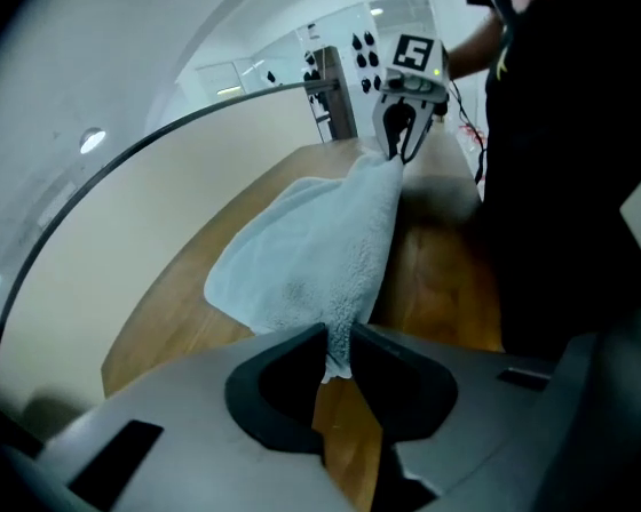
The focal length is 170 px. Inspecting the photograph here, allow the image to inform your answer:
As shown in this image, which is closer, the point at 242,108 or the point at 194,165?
the point at 194,165

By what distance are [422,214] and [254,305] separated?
0.808 ft

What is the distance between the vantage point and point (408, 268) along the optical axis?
6.85 inches

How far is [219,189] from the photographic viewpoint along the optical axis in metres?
0.437

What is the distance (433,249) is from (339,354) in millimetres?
155

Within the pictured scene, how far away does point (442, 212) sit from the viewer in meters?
0.205

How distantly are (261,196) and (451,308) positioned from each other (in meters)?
0.448

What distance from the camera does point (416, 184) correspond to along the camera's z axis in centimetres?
26.1

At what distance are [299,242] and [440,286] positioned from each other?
167 millimetres

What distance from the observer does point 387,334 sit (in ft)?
0.276

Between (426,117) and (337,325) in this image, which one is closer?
(337,325)

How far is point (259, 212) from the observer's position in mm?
368

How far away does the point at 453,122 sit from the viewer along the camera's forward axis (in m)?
1.257

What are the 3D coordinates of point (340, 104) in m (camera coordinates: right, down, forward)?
(0.127, -1.096, 0.977)

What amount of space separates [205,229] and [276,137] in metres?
0.419

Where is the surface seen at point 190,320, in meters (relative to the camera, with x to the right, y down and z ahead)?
(-0.195, 0.099, 0.223)

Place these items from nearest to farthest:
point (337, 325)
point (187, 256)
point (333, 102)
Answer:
1. point (337, 325)
2. point (187, 256)
3. point (333, 102)

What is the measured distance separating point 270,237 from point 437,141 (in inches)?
19.85

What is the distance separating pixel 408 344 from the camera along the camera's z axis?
0.229 feet

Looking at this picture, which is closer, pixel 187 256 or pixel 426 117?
pixel 426 117

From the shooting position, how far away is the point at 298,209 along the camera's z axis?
274 millimetres

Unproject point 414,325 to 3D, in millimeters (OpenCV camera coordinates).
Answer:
(83, 63, 137)

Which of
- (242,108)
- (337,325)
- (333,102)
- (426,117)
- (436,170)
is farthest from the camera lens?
(333,102)
